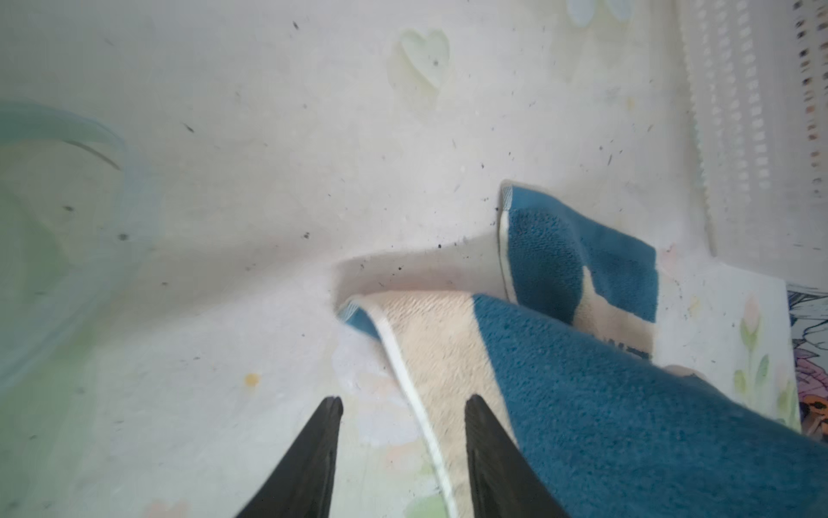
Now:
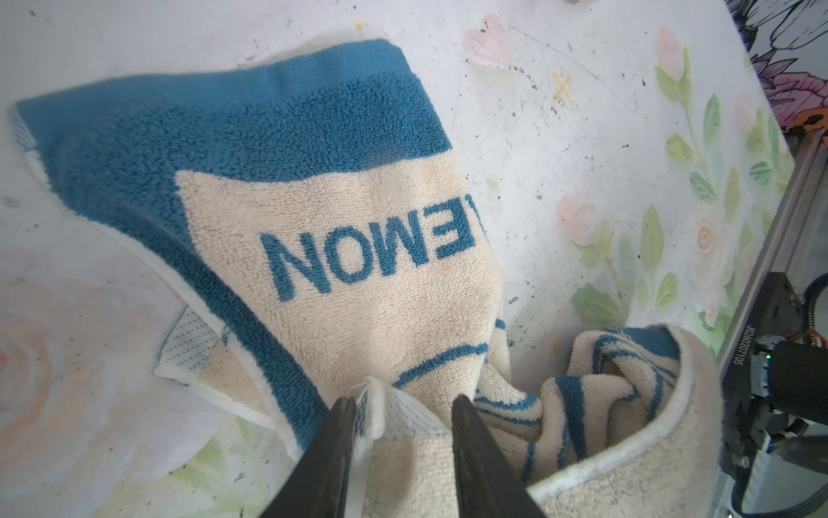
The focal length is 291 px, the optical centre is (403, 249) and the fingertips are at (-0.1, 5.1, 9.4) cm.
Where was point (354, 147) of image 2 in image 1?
[614, 290]
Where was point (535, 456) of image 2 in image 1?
out of view
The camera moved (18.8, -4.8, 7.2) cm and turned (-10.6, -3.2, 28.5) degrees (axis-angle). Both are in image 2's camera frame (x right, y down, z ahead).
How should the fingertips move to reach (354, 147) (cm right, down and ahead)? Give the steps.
In image 1: (614, 290)
Lens distortion: small
With the camera's turn undone = (614, 290) rotated by (10.6, 3.2, -28.5) degrees = (625, 122)
Disparity in x = 625 - 354 = 271 px
Pixels from centre = 625 - 403 = 222 px
Depth = (focal length * move right - pixels from centre * move ahead) / disparity = (291 * 18.8 - 222 * 7.2) / 271 = (5470.8 - 1598.4) / 271 = 3872.4 / 271 = 14.3 cm
Right of the camera ≈ -2.4 cm
Down from the camera ≈ -4.7 cm
From the fingertips = (right, down, depth) - fingertips = (-2.4, -4.7, 14.3) - (-0.1, 5.1, 9.4) = (-2.3, -9.8, 4.9) cm
Between the fingers? no
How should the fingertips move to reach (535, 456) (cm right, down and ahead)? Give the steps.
In image 1: out of view, so can't triangulate
Estimated depth ≈ 15.1 cm
Right of the camera ≈ 6.9 cm
Down from the camera ≈ 10.1 cm
From the fingertips = (right, down, depth) - fingertips = (6.9, 10.1, 15.1) - (-0.1, 5.1, 9.4) = (7.0, 5.0, 5.7) cm
Between the fingers? no
